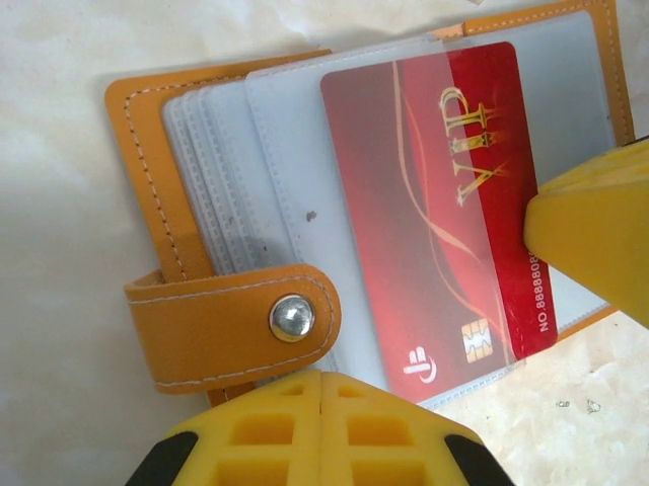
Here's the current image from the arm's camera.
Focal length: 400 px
Q1. Tallying items from right to left across the image, does the red card near (433, 152) get tallied before the shiny round metal snap?
A1. Yes

Q2. Which is horizontally closer to the image's left edge, the shiny round metal snap or the red card near (433, 152)?
A2. The shiny round metal snap

Q3. Cutting away the image from the top down, is the red card near (433, 152) gone before the shiny round metal snap?
A3. Yes

Q4. Which would leave less of the scene visible when the robot holds it up to its camera, the red card near (433, 152) or the shiny round metal snap?
A4. The red card

Q5. Which would leave more of the scene visible when the robot holds it up to its camera, the shiny round metal snap or the red card near (433, 152)?
A5. The shiny round metal snap

